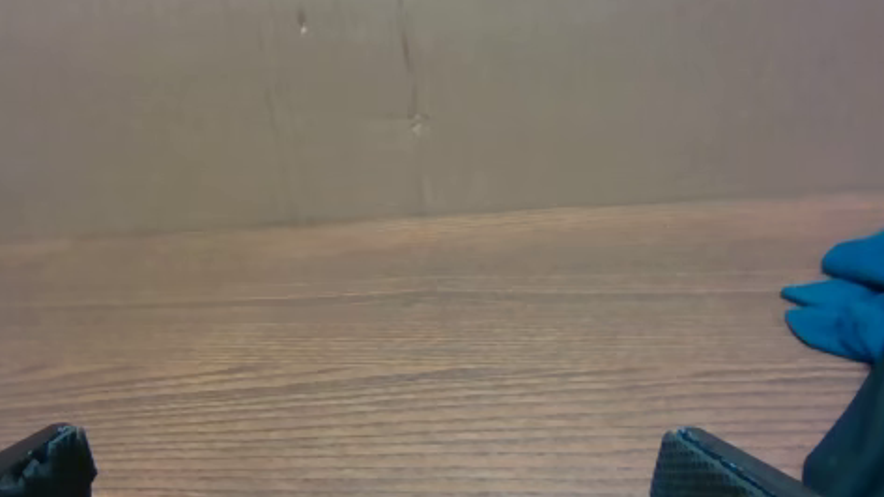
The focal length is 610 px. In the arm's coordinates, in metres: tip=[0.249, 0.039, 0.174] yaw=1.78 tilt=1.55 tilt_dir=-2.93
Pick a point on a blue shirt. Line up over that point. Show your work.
Blue shirt: pixel (883, 284)
Going straight down, the gripper lands: below the picture
Error right in the picture: about 0.310 m
Error up in the picture: about 0.272 m
Picture right, in the arm's axes = (cos(yaw), sin(yaw)) = (cos(1.78), sin(1.78)) = (-0.208, 0.978)
Picture up, in the arm's axes = (-sin(yaw), cos(yaw)) = (-0.978, -0.208)
Move = error right * picture right + error up * picture up = 0.310 * (-0.208, 0.978) + 0.272 * (-0.978, -0.208) = (-0.330, 0.247) m
Goal = tip + move = (0.249, 0.039) + (-0.330, 0.247) = (-0.081, 0.286) m
Length of the move = sqrt((-0.330)^2 + 0.247^2) = 0.412 m
Lined up already (within 0.02 m)? 0.412 >= 0.02, so no
